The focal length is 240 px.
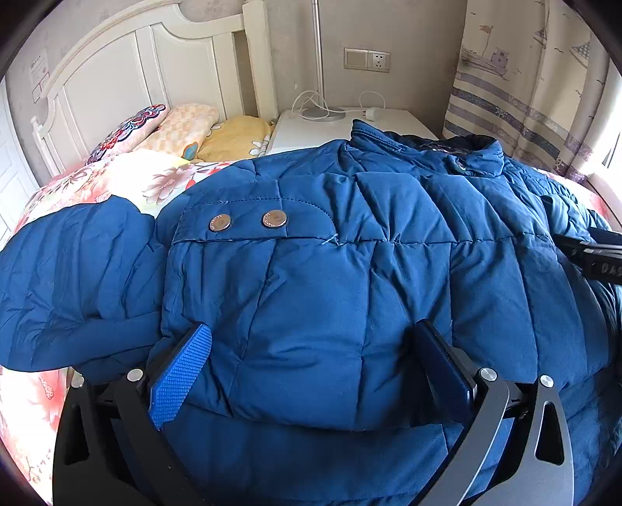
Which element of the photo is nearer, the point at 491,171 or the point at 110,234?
the point at 110,234

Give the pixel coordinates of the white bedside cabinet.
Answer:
(347, 123)

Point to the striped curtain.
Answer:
(525, 97)

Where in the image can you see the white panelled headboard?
(136, 66)

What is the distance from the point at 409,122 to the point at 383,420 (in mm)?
855

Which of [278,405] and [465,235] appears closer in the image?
[278,405]

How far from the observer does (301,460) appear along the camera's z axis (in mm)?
75

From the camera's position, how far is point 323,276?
104 mm

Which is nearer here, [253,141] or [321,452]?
[321,452]

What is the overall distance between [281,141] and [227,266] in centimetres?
58.8

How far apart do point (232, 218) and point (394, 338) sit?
102mm

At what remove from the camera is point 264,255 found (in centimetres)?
11.1

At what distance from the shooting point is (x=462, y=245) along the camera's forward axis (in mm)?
115

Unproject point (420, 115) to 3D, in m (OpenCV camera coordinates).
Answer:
(0.447, -0.584, 0.794)

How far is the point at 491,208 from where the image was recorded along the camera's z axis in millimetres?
128

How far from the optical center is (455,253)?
0.113 meters

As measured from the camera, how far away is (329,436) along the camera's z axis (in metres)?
0.082

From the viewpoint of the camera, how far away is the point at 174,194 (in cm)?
22.0

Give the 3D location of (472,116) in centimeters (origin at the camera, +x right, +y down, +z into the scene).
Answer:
(47.4, -41.6, 50.1)

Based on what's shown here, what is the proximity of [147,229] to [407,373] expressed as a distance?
20.0 centimetres
